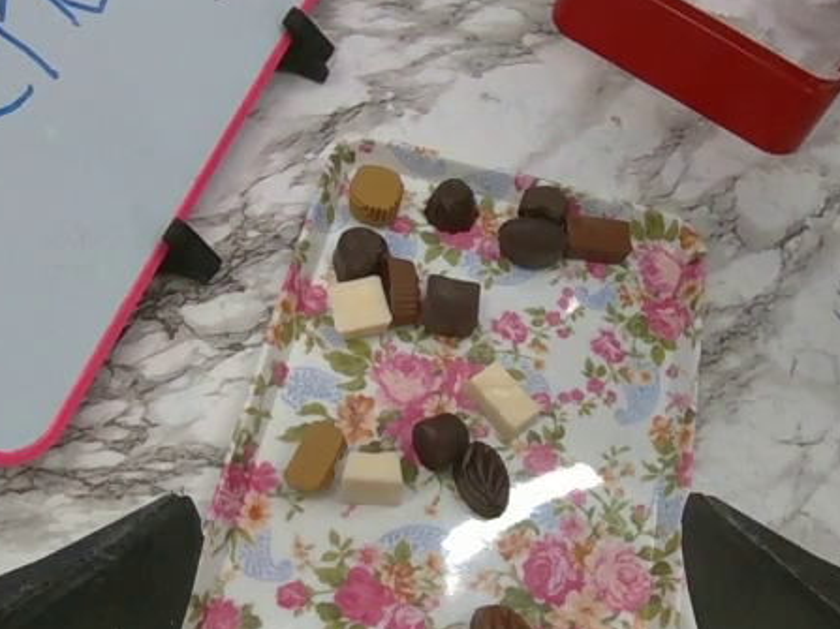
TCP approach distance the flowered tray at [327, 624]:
0.075 m
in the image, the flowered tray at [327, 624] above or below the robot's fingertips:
below
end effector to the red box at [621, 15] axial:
0.416 m
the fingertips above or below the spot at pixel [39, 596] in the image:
above
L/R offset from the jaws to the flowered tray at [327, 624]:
0.057 m to the left
